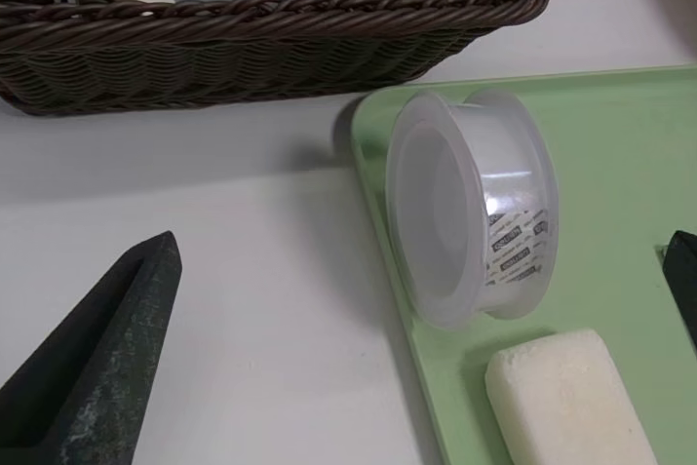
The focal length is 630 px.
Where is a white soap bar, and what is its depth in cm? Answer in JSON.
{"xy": [581, 450], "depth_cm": 28.2}
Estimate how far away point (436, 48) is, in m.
0.32
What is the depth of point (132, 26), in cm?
23.7
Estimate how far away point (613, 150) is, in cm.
39.4
